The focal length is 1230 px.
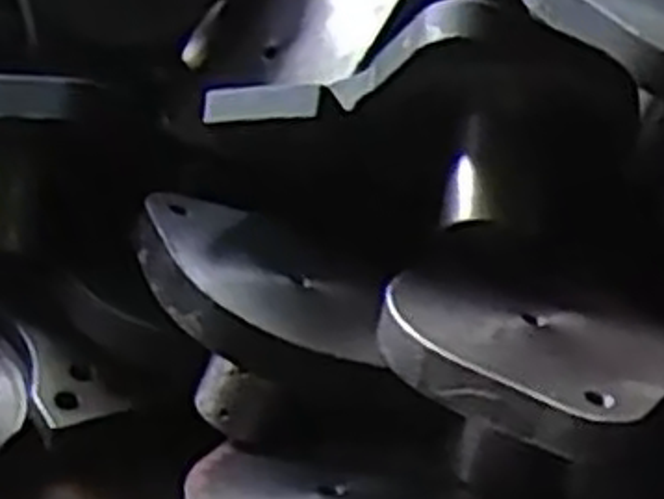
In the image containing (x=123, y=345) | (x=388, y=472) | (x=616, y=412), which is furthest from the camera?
(x=123, y=345)

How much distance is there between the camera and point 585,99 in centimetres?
60.8

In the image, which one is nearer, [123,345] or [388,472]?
[388,472]

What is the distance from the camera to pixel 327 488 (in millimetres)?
561

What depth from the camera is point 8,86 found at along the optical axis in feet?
1.981

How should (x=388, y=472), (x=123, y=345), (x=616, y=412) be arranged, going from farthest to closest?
(x=123, y=345) > (x=388, y=472) > (x=616, y=412)

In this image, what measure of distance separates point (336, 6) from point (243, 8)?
2.69 inches

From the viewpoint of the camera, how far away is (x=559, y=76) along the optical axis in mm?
582

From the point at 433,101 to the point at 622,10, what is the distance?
125 millimetres

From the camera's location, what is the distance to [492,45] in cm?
55.2

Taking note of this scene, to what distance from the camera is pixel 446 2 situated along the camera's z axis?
55.2 centimetres

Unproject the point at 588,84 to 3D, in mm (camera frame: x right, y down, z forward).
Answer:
(123, -79, 594)

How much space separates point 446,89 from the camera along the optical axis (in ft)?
1.897

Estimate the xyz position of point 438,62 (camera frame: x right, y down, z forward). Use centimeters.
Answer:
(4.8, -8.4, 56.1)

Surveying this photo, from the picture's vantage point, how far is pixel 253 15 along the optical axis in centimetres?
74.5

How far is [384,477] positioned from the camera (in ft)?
1.903

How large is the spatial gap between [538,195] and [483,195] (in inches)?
3.52

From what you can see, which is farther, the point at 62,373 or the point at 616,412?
the point at 62,373

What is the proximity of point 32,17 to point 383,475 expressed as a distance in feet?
1.111

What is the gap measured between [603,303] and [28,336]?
311 mm

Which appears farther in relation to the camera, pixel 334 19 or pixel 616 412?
pixel 334 19

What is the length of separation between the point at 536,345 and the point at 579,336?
29 millimetres

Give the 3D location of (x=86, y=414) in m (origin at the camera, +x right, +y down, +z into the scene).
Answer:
(-0.130, 0.087, 0.647)
